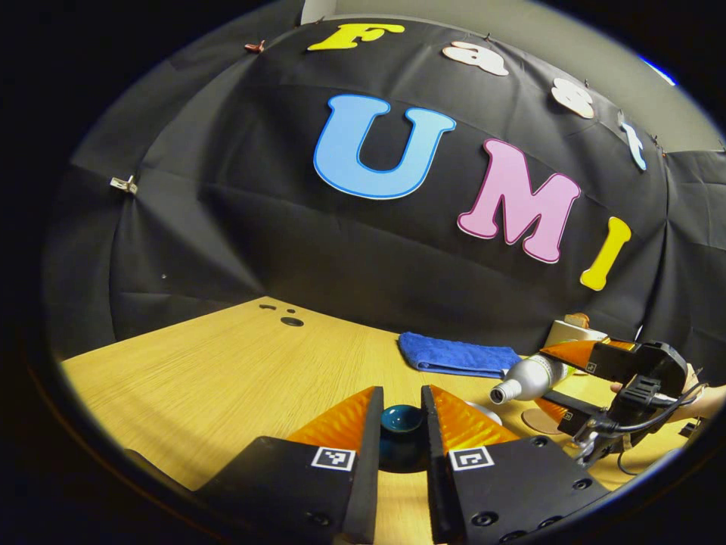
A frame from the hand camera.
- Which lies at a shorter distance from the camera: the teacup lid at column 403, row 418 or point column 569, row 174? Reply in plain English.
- Closer: the teacup lid at column 403, row 418
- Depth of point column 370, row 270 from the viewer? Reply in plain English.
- Estimated at 0.637 m.
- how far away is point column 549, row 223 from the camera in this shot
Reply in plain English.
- Somewhere near 0.548 m.
